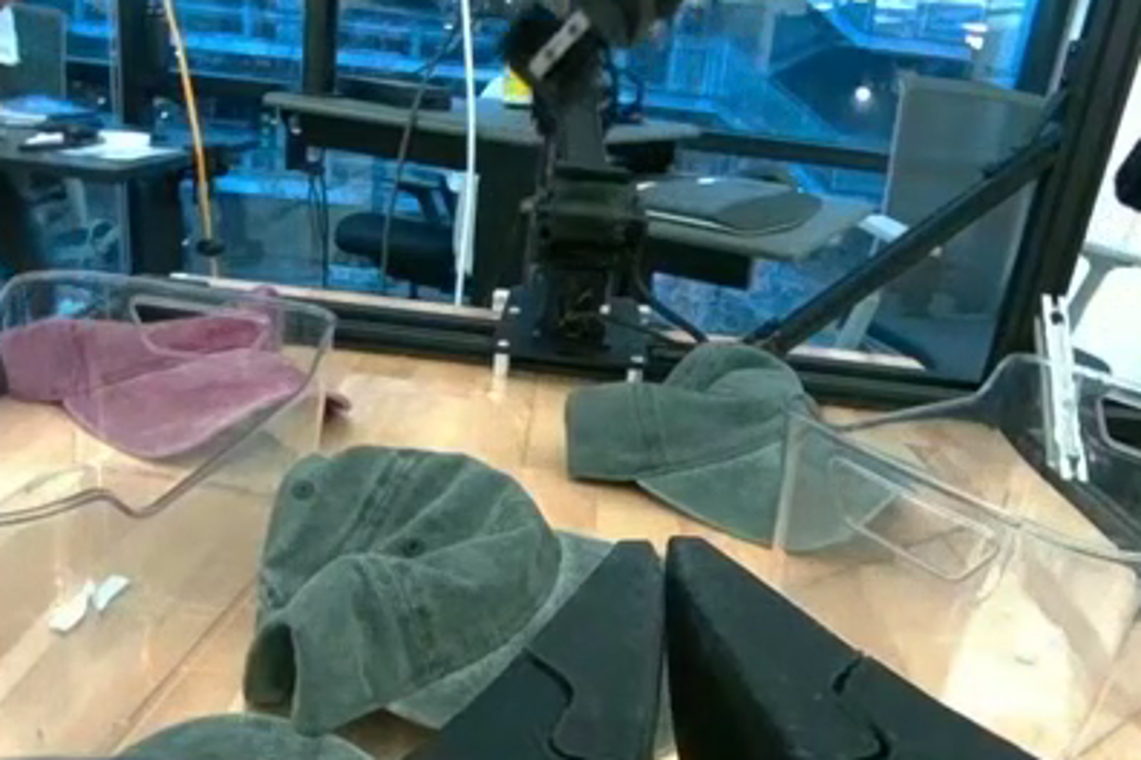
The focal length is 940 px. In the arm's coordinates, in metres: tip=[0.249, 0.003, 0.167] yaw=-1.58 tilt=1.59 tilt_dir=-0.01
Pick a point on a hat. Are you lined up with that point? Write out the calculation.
Hat: pixel (419, 565)
Spot straight below the gripper: below the picture
Error right in the picture ~ -0.047 m
Error up in the picture ~ 0.200 m
Picture right, in the arm's axes = (cos(yaw), sin(yaw)) = (cos(-1.58), sin(-1.58)) = (-0.009, -1.000)
Picture up, in the arm's axes = (-sin(yaw), cos(yaw)) = (1.000, -0.009)
Move = error right * picture right + error up * picture up = -0.047 * (-0.009, -1.000) + 0.200 * (1.000, -0.009) = (0.200, 0.045) m
New position = tip + move = (0.249, 0.003) + (0.200, 0.045) = (0.449, 0.048) m
Distance to move = sqrt(0.200**2 + 0.045**2) = 0.205 m
Lined up (within 0.02 m)? 0.205 >= 0.02, so no
